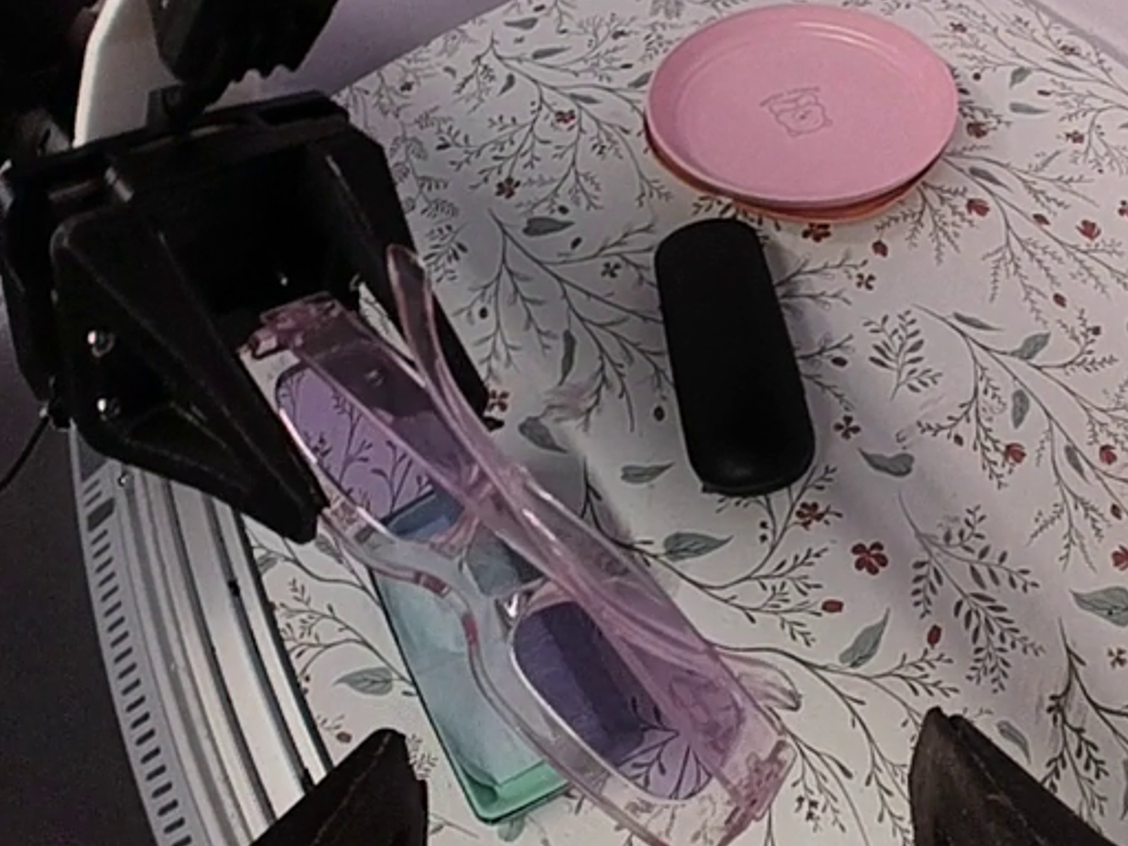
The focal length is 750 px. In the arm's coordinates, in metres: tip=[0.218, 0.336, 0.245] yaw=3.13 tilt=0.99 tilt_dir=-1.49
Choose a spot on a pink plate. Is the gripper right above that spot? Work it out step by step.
Pink plate: pixel (809, 106)
Spot straight below the gripper: (699, 774)
Error right in the image ≈ 0.071 m
Error up in the image ≈ 0.391 m
Image right, in the arm's axes = (cos(yaw), sin(yaw)) = (cos(3.13), sin(3.13)) = (-1.000, 0.012)
Image up, in the arm's axes = (-sin(yaw), cos(yaw)) = (-0.012, -1.000)
Move = error right × image right + error up × image up = 0.071 × (-1.000, 0.012) + 0.391 × (-0.012, -1.000) = (-0.076, -0.390) m
Target = tip + move = (0.218, 0.336) + (-0.076, -0.390) = (0.142, -0.054) m
Distance to move = √((-0.076)² + (-0.390)²) = 0.397 m
Lined up (within 0.02 m)? 0.397 ≥ 0.02, so no
